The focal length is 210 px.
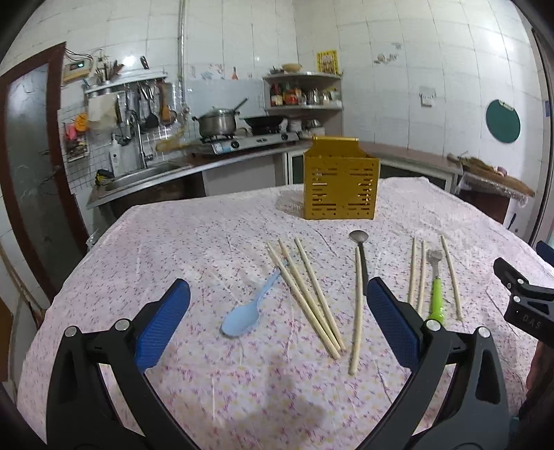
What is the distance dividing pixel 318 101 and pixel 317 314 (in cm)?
197.4

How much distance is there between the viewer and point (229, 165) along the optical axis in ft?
3.961

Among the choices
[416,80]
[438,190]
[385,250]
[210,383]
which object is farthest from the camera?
[416,80]

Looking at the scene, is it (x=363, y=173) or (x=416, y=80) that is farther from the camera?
(x=416, y=80)

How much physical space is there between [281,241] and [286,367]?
0.225 m

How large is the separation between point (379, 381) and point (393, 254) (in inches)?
8.75

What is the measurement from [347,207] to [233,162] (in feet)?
2.810

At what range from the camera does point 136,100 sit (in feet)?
3.351

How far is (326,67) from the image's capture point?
1.733 meters

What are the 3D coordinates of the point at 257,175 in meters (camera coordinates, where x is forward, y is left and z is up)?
(1.385, 0.126, 0.299)

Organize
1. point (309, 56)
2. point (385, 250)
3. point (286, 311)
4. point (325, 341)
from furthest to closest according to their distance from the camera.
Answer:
1. point (309, 56)
2. point (385, 250)
3. point (286, 311)
4. point (325, 341)

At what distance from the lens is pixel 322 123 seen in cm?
204.7

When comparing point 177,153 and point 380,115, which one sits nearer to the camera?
point 177,153

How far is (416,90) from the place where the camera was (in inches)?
48.78

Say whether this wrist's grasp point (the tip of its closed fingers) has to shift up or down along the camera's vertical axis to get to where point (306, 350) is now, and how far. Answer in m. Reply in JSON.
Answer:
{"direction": "down", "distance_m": 0.096}

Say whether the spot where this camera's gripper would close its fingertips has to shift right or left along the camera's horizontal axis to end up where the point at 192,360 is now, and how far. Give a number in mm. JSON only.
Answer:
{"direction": "left", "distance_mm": 85}

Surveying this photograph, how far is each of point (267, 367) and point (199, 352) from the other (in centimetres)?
7.3

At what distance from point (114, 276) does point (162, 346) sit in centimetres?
31.4

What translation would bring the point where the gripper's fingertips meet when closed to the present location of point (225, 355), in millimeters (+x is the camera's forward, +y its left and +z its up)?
(50, 51, -101)

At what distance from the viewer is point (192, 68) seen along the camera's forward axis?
124.6 centimetres

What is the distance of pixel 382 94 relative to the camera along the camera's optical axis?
1485 mm

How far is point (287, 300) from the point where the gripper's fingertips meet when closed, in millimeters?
138

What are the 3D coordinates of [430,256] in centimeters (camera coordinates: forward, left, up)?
(29.6, -26.6, -6.1)

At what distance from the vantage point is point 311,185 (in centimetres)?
41.6

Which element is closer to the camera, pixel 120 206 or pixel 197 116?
pixel 120 206

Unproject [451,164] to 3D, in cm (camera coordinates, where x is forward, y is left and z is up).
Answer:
(100.5, -113.4, 36.4)

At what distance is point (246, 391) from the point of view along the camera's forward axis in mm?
145
